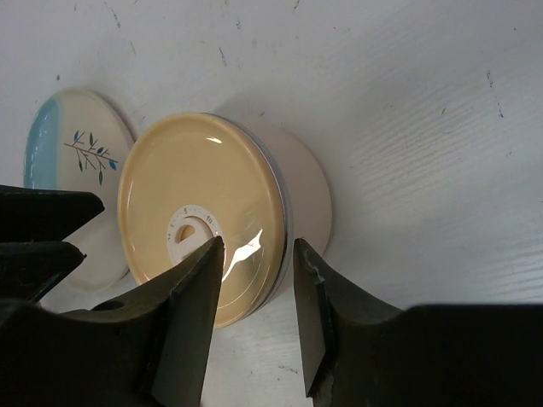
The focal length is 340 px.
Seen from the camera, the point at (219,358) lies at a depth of 10.7in.
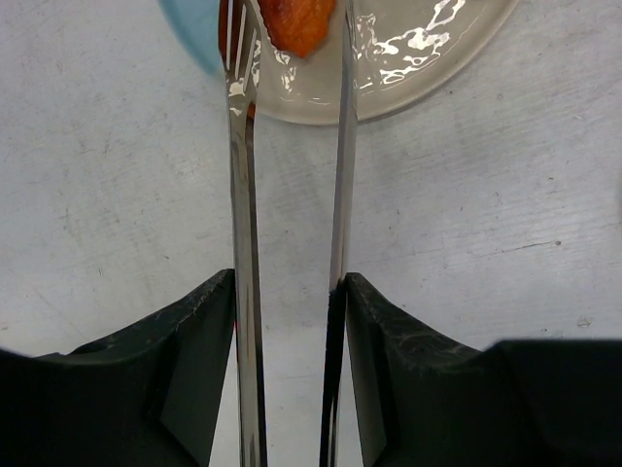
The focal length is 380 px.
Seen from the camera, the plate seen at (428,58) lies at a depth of 7.6in.
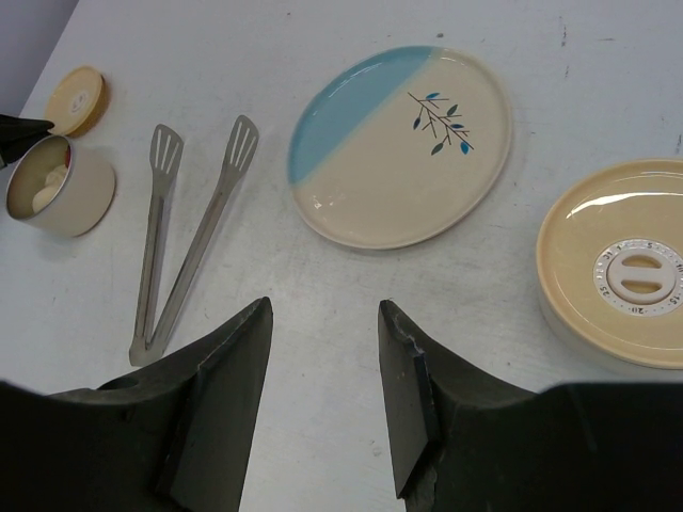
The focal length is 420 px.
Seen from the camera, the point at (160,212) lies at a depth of 19.0in.
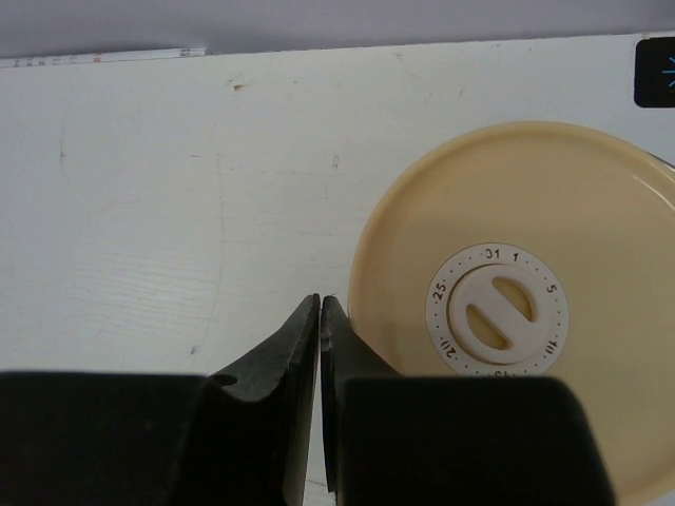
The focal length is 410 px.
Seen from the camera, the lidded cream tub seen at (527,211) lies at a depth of 5.1in.
